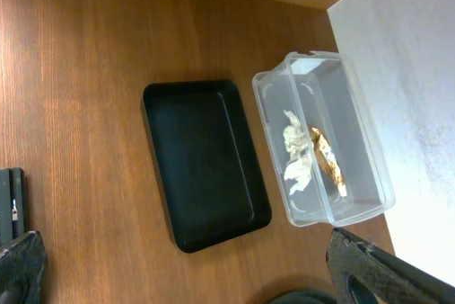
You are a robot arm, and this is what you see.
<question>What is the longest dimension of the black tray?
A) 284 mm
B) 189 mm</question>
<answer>A)</answer>
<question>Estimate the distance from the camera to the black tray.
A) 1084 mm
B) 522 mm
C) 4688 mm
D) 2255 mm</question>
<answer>B)</answer>
